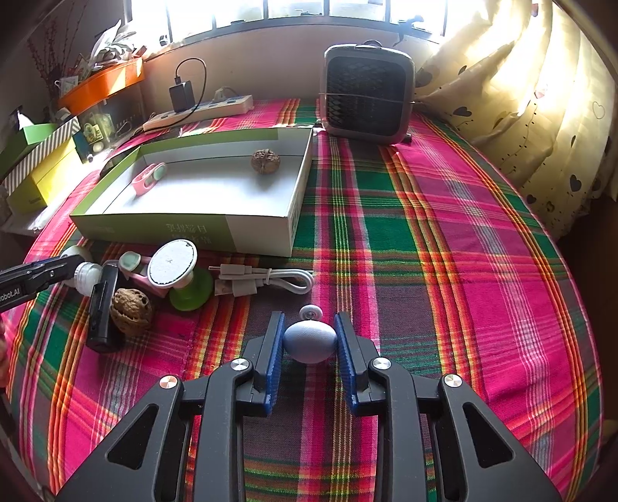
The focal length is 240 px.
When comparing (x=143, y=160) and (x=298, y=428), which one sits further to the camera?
(x=143, y=160)

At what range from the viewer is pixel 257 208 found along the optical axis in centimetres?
19.0

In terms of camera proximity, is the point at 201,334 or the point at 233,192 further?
the point at 233,192

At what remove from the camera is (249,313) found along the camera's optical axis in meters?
0.134

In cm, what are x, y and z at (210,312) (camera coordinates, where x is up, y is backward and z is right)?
(-3.2, -13.4, -5.9)

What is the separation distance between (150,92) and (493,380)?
87.6 cm

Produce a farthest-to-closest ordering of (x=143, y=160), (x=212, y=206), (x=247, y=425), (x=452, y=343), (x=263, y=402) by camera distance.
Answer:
1. (x=143, y=160)
2. (x=212, y=206)
3. (x=452, y=343)
4. (x=247, y=425)
5. (x=263, y=402)

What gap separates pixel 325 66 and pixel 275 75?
31.8 cm

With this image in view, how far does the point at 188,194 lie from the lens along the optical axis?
20.9 cm

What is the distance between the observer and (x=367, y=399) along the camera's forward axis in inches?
2.59

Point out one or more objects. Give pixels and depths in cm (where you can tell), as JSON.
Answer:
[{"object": "grey desk fan", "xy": [367, 93], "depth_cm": 22.4}, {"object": "white coiled cable", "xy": [266, 279]}]

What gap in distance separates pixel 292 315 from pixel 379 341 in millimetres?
51

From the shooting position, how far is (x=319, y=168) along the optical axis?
23.4cm

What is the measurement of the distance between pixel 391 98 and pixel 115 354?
0.353 meters

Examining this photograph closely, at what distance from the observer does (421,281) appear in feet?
0.475

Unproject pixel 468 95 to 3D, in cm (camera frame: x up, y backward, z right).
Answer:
(34.3, -32.2, 33.8)

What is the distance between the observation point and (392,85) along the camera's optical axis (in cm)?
20.7

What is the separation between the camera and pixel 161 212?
0.444ft
